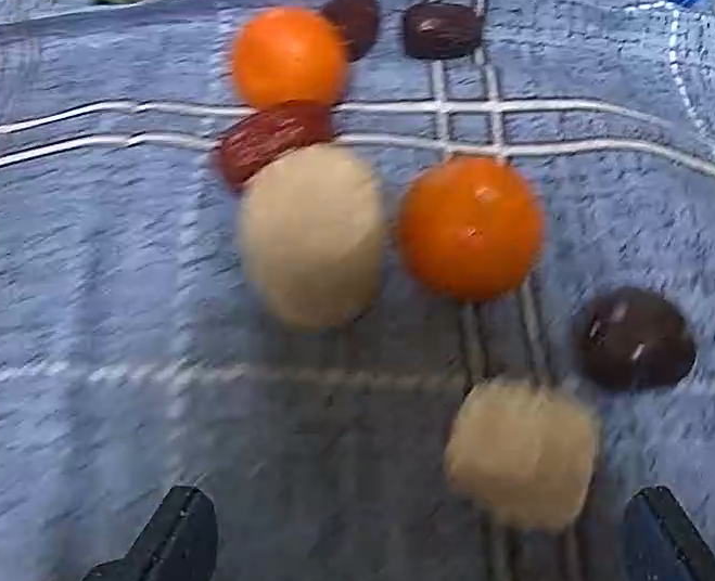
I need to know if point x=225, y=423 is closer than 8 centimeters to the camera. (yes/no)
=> no
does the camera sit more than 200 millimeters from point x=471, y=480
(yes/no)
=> no
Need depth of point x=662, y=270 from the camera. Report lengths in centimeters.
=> The camera is 16.4 centimeters from point x=662, y=270.
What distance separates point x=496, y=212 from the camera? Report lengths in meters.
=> It's 0.144 meters away.
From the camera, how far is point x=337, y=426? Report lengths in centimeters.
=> Its depth is about 14.3 centimeters.
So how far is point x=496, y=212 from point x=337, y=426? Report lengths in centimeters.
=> Roughly 5.9 centimeters in a straight line.
